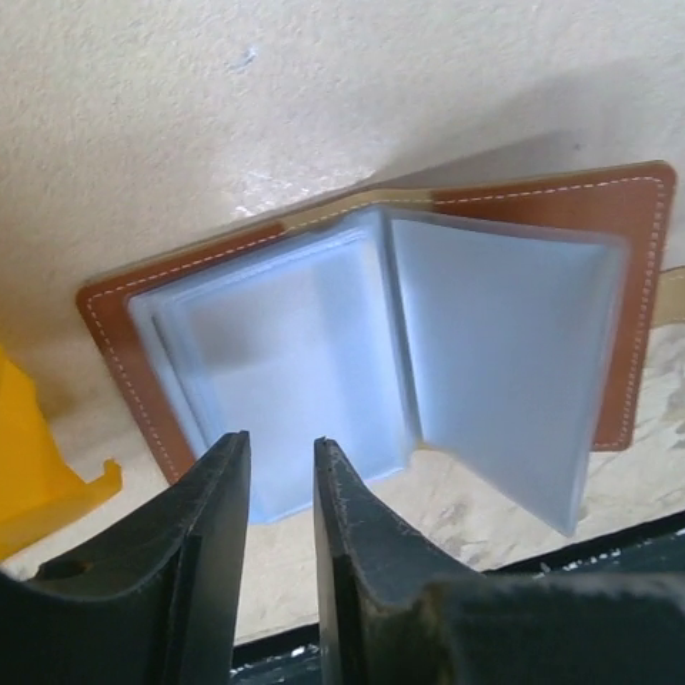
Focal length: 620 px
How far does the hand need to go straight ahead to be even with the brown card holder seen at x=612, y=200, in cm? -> Looks like 4.7 cm.
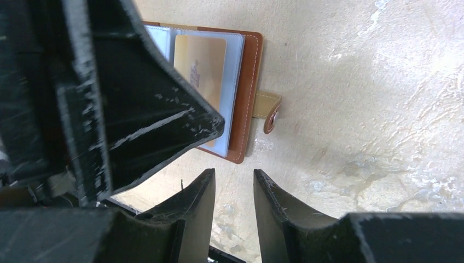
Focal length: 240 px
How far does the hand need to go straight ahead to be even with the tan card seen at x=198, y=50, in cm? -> Looks like 10.0 cm.
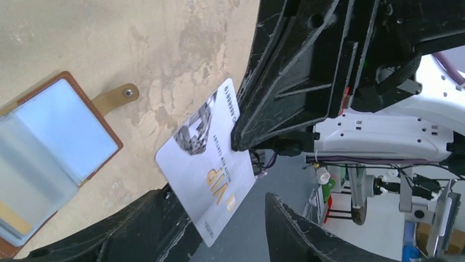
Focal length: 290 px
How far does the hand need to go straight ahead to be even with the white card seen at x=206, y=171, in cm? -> Looks like 0.6 cm.
